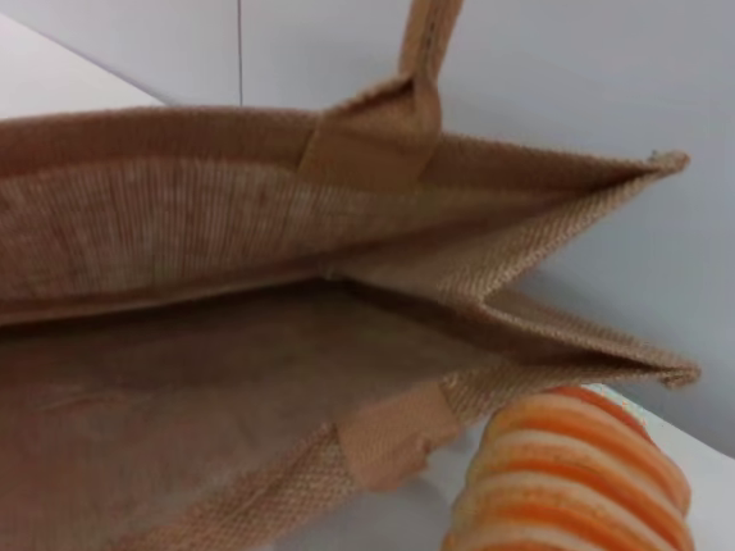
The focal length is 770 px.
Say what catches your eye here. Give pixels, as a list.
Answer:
- bread [574,500]

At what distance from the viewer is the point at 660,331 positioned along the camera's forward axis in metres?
0.41

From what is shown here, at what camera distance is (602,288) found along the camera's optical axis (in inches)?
16.83

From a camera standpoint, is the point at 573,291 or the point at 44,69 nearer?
the point at 573,291

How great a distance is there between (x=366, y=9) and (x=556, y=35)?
0.12m

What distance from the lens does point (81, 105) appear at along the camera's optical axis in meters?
0.61

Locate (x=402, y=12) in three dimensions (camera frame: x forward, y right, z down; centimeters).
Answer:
(43.2, 1.9, -14.5)

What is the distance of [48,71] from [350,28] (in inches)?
12.41

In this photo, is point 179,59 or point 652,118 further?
point 179,59

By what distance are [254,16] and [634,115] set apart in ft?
0.85

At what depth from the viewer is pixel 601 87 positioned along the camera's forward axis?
37.8cm

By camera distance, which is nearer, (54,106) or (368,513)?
(368,513)

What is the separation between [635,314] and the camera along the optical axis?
0.42 m

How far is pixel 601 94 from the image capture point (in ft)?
1.25

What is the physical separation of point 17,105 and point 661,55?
47.0 cm

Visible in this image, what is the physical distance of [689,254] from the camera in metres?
0.39

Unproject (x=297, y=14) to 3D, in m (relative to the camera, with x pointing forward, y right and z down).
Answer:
(0.484, -0.043, -0.161)

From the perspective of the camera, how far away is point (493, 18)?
0.40 meters
